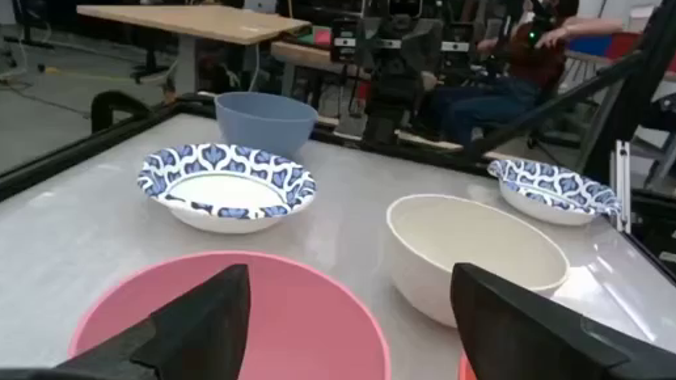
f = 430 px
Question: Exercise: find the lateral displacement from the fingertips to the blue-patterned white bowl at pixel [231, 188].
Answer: I'd say 4.3 inches left.

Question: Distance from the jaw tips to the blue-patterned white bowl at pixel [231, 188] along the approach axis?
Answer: The blue-patterned white bowl at pixel [231, 188]: 16.0 inches.

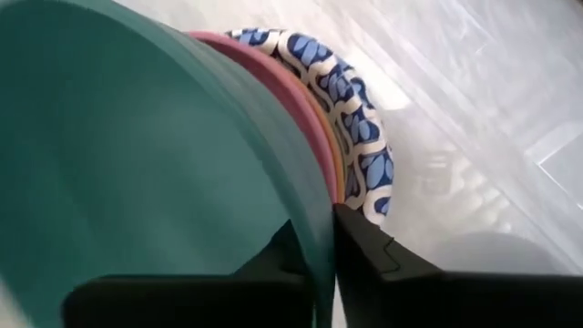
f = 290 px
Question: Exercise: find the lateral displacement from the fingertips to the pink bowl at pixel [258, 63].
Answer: I'd say 1.1 inches left.

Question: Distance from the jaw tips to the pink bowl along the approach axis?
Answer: The pink bowl: 2.3 inches.

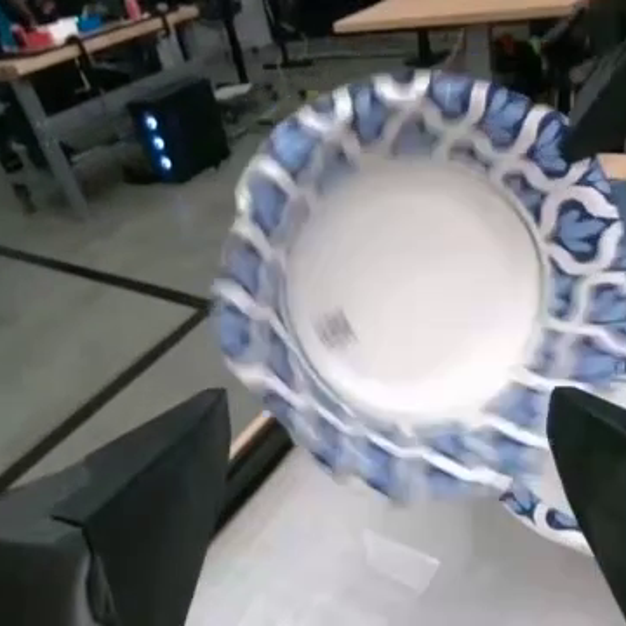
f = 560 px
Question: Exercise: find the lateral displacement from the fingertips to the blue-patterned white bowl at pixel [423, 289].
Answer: I'd say 1.3 inches right.

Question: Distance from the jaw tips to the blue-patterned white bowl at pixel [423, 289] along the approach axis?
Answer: The blue-patterned white bowl at pixel [423, 289]: 6.7 inches.

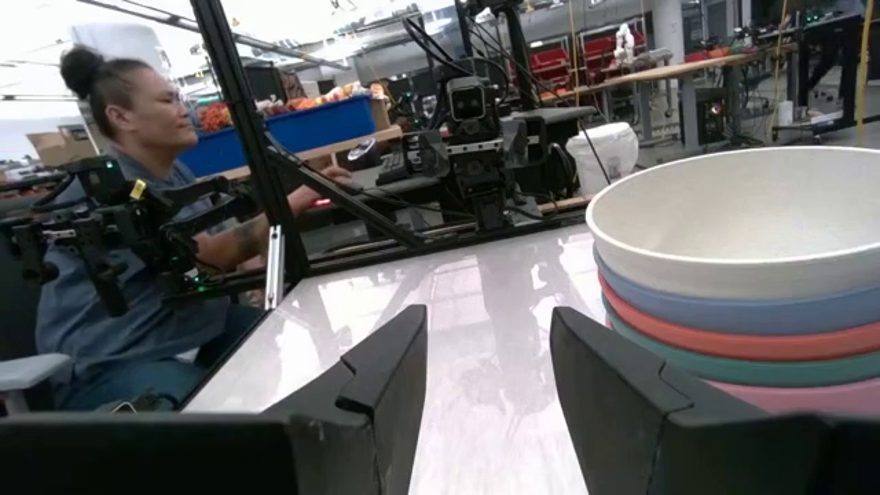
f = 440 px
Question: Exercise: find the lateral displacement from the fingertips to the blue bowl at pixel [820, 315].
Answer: I'd say 5.4 inches right.

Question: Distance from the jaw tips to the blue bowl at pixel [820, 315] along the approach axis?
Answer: The blue bowl at pixel [820, 315]: 2.2 inches.

